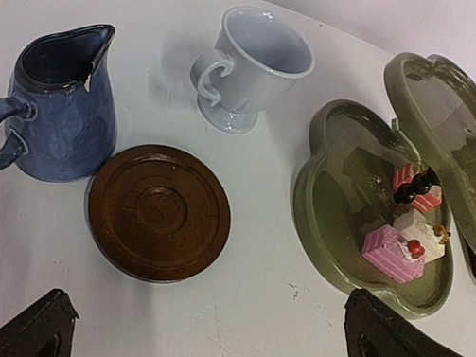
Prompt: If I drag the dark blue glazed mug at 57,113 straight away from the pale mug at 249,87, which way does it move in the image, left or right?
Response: Left

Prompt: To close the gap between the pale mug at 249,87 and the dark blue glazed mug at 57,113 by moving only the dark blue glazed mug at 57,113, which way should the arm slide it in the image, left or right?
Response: Right

